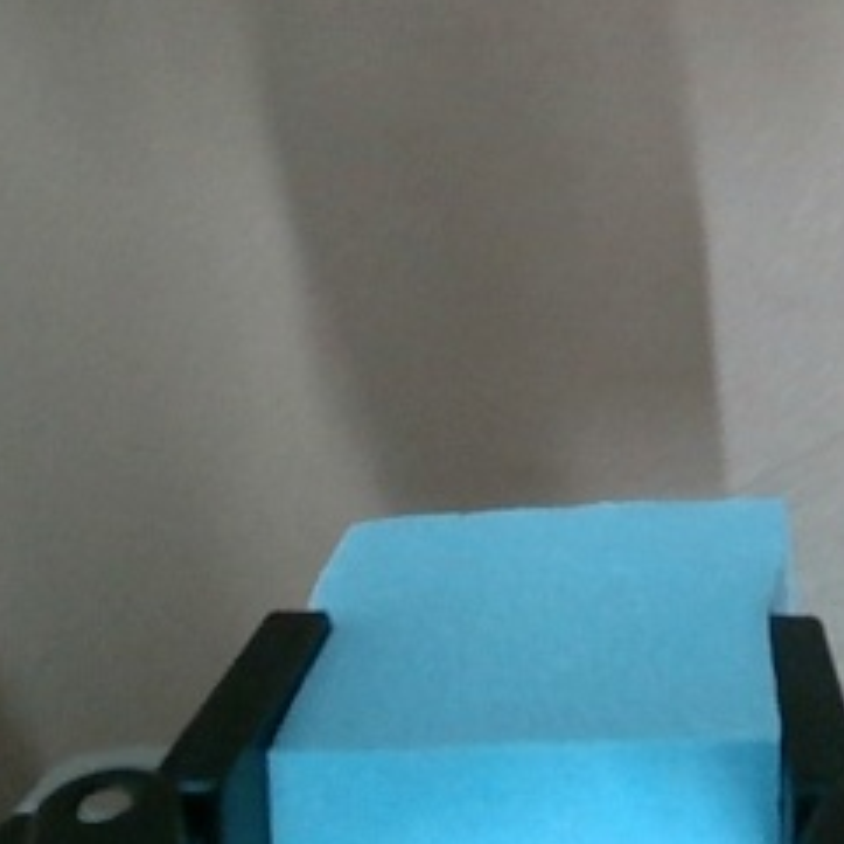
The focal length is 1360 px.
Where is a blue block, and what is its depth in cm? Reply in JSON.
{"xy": [523, 765], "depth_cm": 12.9}
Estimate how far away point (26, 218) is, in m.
0.24
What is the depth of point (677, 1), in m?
0.22
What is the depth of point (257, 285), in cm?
23.7
